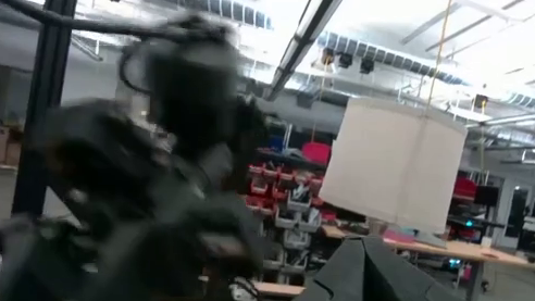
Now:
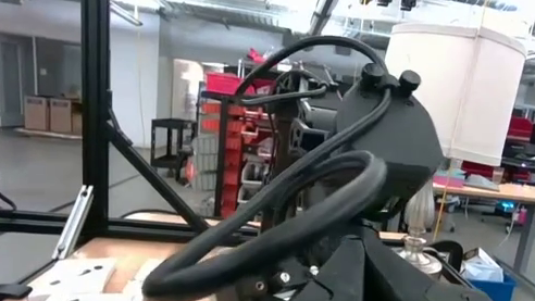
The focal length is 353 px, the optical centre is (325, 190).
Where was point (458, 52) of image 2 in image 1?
[406, 129]
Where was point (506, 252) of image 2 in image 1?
out of view
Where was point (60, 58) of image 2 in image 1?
[5, 83]
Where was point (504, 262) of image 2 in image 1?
out of view
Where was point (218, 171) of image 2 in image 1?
hidden
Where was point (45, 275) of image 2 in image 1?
out of view
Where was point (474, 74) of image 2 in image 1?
[421, 149]
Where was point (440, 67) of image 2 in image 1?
[391, 140]
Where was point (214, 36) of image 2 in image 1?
hidden
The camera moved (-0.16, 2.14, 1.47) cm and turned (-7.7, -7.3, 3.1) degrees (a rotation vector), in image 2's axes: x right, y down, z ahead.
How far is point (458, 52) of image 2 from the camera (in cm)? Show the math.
In image 1: (406, 129)
Lens distortion: small
Without the rotation = (406, 129) rotated by (7.7, 7.3, -3.1) degrees = (454, 69)
Disparity in y = 69 - 52 = 17 px
Pixels from centre = 69 - 190 = -121 px
Depth = (focal length * move down - pixels from centre * move ahead) / disparity = (353 * 2.14 - (-121) * 1.47) / 17 = (755.42 - (-177.87)) / 17 = 933.29 / 17 = 54.9 cm
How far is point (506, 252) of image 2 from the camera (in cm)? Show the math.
In image 1: out of view, so can't triangulate
Depth by eye: about 321.6 cm
